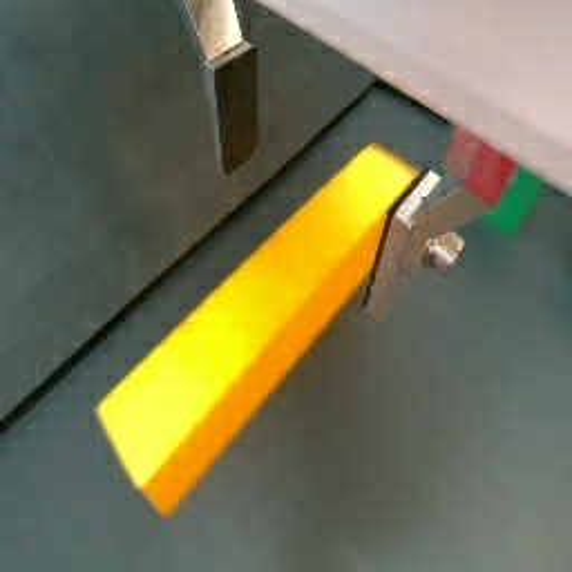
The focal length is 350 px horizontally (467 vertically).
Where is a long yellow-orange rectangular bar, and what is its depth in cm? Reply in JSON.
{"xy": [170, 421], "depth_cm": 14.7}
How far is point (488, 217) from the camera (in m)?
0.243
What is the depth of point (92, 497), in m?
0.169
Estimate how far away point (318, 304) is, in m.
0.189
